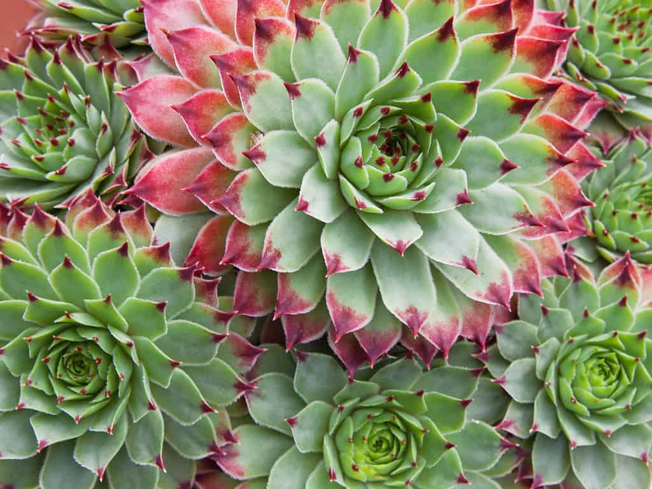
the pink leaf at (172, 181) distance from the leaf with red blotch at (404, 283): 0.053 meters
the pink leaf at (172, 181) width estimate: 0.014 meters
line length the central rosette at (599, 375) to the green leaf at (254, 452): 0.080 meters
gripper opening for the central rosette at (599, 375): 0.020 meters
